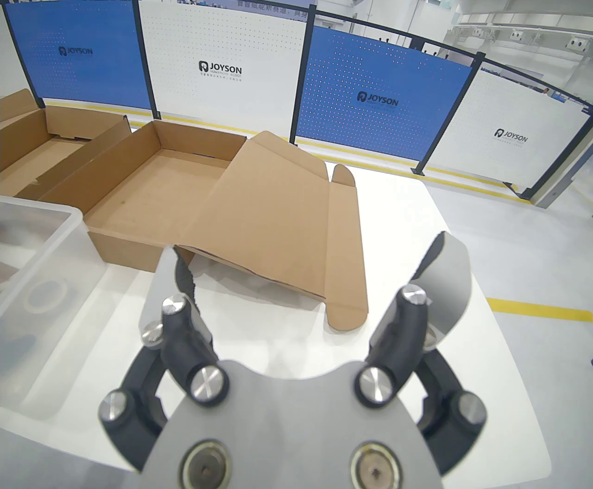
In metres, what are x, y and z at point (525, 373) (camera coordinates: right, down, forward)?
(1.260, 0.764, 1.090)

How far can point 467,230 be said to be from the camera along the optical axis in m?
1.882

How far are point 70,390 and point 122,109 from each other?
315.8cm

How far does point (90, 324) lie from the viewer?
0.795ft

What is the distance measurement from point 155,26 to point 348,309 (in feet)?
9.100

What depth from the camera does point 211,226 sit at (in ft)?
0.953

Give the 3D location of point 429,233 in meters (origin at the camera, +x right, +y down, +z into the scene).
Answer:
(0.277, -0.002, 0.451)

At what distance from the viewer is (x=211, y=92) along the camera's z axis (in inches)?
85.26

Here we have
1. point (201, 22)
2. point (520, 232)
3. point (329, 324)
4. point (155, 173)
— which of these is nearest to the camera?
point (329, 324)

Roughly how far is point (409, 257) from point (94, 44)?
10.471 feet

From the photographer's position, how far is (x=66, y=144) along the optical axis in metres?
0.469

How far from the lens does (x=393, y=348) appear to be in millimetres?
67

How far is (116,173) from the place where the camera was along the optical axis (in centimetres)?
39.6

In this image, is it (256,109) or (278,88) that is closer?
(278,88)

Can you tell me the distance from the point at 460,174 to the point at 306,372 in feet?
10.492

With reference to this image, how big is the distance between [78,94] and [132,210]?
3209 mm

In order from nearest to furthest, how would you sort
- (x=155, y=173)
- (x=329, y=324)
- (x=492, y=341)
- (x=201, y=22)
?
(x=329, y=324)
(x=492, y=341)
(x=155, y=173)
(x=201, y=22)

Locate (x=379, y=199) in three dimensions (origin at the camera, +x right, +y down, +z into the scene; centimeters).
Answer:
(19.3, -7.9, 50.3)

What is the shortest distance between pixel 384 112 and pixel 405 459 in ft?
8.505

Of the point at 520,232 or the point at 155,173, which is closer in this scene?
the point at 155,173

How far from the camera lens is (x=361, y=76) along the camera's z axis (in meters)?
1.953

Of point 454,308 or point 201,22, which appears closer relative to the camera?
point 454,308

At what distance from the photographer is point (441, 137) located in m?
2.243
